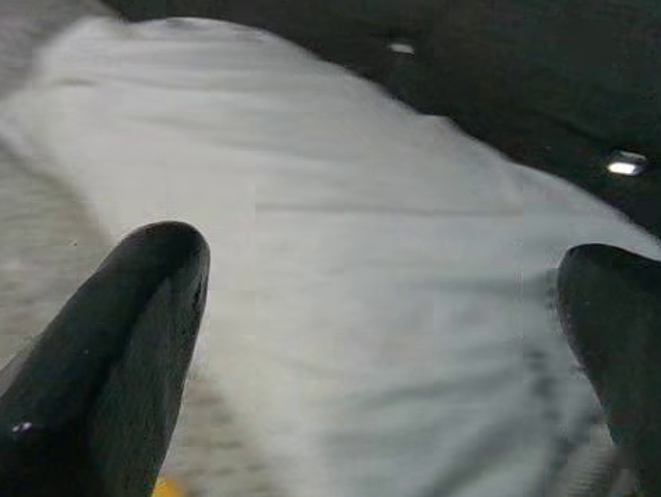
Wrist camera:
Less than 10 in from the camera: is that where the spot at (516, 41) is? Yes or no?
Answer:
No
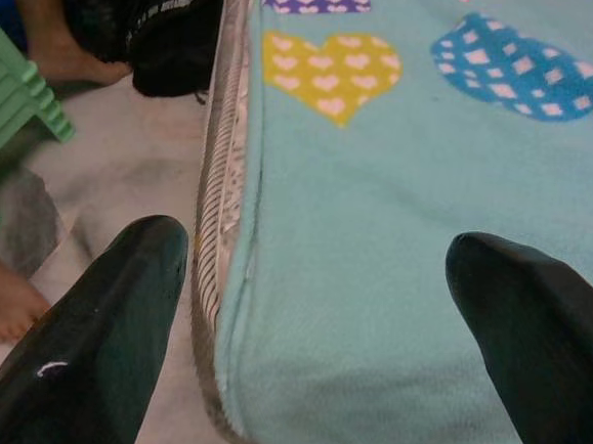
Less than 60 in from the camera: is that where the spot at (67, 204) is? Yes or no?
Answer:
Yes
